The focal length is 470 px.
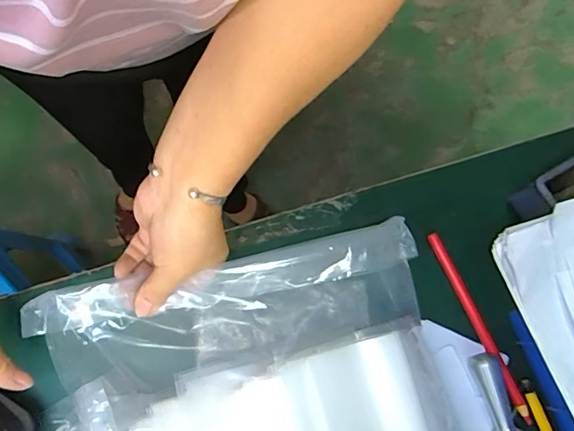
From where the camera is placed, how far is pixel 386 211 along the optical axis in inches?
16.77

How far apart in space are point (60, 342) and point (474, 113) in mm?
1218

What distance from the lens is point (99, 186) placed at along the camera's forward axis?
1081mm

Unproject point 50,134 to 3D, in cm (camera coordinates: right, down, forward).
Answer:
(-58.7, -20.1, 110.0)

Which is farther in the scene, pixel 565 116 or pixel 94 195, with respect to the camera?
pixel 565 116

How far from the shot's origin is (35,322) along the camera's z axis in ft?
1.033

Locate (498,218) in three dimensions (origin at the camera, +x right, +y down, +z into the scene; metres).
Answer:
(0.185, 0.004, 0.442)

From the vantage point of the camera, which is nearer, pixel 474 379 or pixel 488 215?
pixel 474 379

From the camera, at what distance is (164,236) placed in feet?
1.024

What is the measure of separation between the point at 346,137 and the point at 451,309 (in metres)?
0.919

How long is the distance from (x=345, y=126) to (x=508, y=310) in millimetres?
951

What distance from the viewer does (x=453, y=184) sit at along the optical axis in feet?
1.456

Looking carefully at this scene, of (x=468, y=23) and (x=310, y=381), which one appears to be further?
(x=468, y=23)

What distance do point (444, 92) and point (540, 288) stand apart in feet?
3.664

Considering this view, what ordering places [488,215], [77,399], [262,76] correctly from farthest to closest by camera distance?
[488,215] > [77,399] > [262,76]

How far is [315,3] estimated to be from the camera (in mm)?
256

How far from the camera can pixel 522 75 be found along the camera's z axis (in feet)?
4.385

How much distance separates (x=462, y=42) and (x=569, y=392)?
1296mm

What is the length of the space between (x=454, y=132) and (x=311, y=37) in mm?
1088

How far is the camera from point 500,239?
1.102 ft

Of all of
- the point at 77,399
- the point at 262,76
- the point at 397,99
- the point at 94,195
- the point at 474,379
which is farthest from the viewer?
the point at 397,99

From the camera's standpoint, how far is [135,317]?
0.351m

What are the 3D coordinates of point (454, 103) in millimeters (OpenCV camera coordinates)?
(436, -295, 1324)
